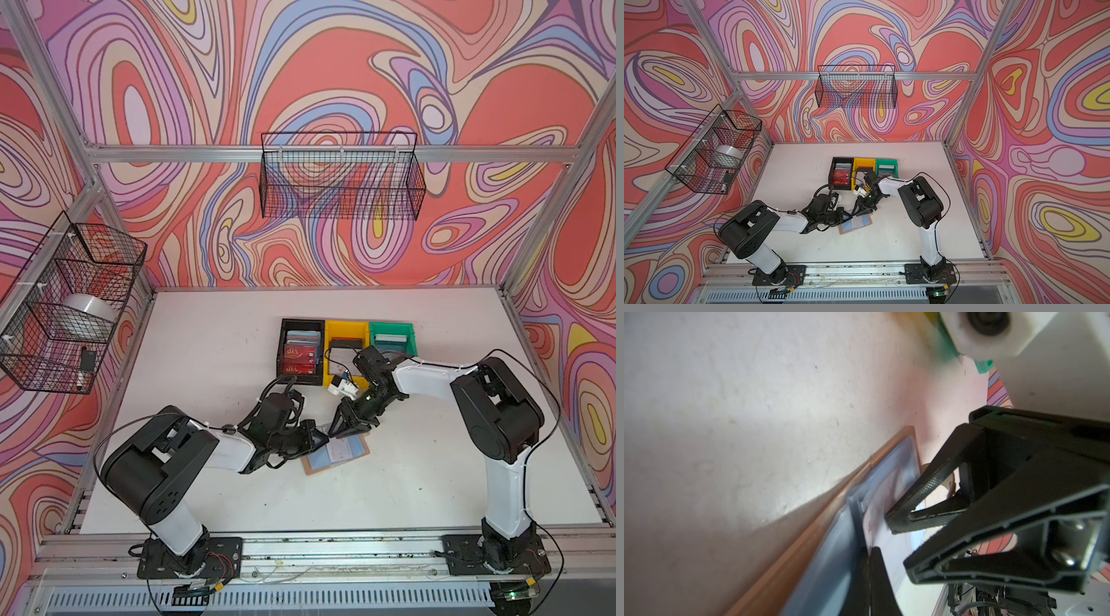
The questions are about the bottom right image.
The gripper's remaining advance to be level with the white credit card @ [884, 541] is 1.9 centimeters.
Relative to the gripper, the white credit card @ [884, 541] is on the right.
